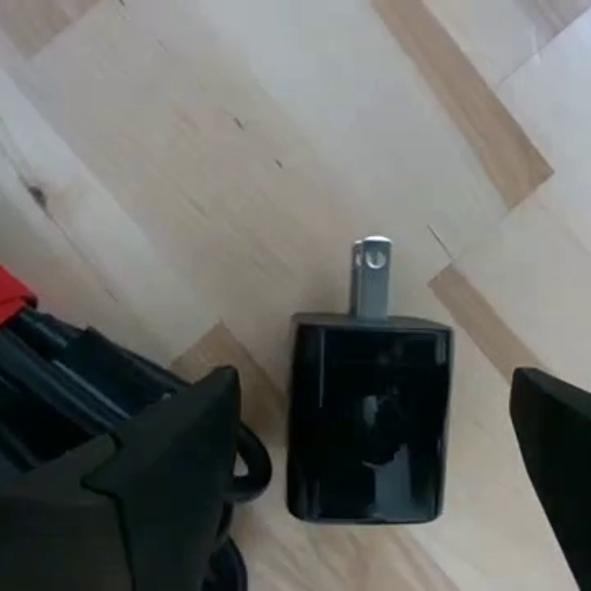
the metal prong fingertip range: 1.1 inches.
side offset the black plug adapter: 0.1 inches to the left.
